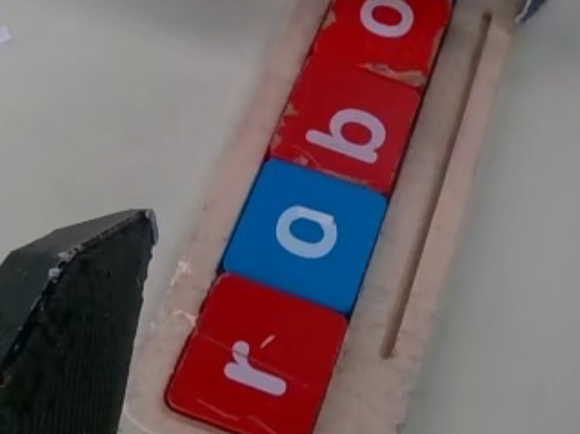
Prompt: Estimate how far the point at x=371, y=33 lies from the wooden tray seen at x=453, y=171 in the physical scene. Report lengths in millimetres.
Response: It's about 44 mm.

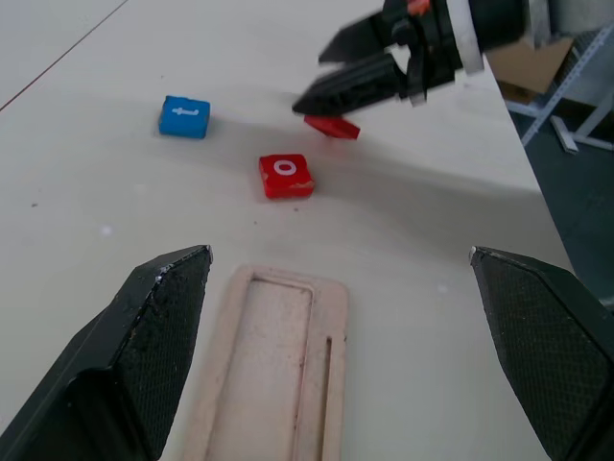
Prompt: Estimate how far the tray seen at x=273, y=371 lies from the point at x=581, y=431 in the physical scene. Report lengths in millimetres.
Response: It's about 126 mm.

